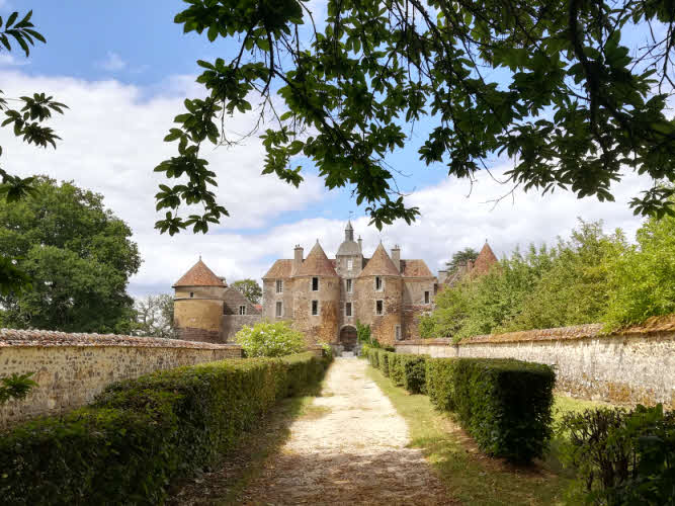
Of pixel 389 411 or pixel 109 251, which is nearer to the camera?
pixel 389 411

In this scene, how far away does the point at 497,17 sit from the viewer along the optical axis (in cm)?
511

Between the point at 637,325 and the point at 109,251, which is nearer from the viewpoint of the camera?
the point at 637,325

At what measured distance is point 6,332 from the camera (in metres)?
10.1

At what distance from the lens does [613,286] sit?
54.4ft

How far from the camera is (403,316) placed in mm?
50664

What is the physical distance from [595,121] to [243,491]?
5780mm

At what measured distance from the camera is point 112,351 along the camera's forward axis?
534 inches

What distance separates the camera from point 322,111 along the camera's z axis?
16.7 feet

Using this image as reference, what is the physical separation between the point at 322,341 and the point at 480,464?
137 ft

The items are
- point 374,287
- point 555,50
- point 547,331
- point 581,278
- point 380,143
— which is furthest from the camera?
point 374,287

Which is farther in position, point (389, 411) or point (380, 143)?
point (389, 411)

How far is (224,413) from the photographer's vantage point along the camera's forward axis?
7553mm

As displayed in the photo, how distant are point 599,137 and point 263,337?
22.7 m

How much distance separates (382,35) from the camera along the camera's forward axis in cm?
533

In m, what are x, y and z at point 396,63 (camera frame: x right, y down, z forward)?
(0.69, -2.22, 5.59)

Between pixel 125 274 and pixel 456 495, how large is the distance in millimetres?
34834

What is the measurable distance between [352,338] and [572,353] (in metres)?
39.6

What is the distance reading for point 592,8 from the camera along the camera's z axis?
4.26 metres

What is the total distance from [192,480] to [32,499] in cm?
374

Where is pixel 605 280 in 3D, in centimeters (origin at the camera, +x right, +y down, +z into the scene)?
(998, 104, 1789)

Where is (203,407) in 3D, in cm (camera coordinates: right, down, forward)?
(-178, 205, 632)

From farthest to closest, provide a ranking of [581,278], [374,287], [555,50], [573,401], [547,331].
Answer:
[374,287] > [581,278] > [547,331] > [573,401] > [555,50]
